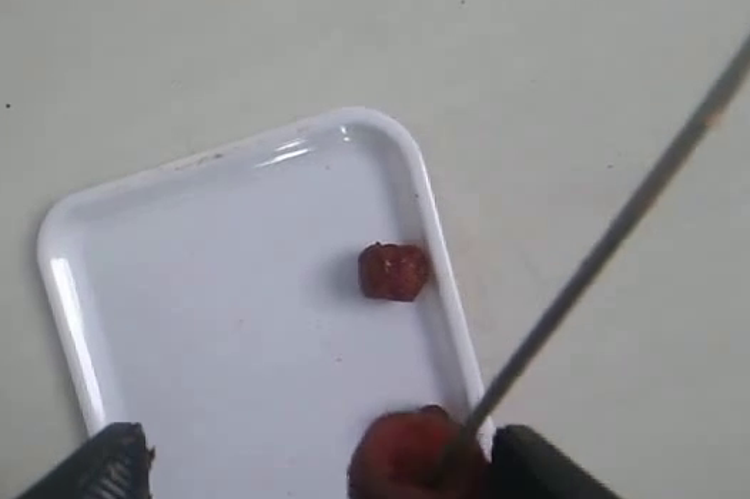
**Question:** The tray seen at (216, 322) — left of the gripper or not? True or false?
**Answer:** True

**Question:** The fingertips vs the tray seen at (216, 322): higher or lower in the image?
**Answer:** In the image, the fingertips appear lower than the tray seen at (216, 322).

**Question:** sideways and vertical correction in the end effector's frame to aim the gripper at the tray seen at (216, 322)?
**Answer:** It's 44 mm left and 61 mm down in the gripper's frame.

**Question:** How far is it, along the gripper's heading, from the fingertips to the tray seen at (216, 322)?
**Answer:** Something like 199 mm.

